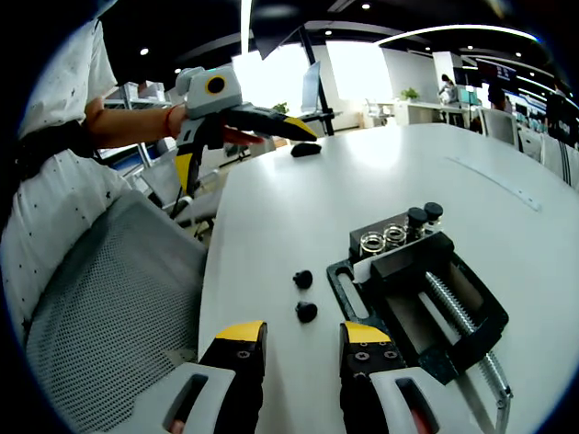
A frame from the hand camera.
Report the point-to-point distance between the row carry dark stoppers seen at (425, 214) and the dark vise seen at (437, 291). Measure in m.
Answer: Approx. 0.06 meters.
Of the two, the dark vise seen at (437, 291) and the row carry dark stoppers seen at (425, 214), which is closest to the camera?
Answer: The dark vise.
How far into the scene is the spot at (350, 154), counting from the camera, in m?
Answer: Approx. 0.49 meters.
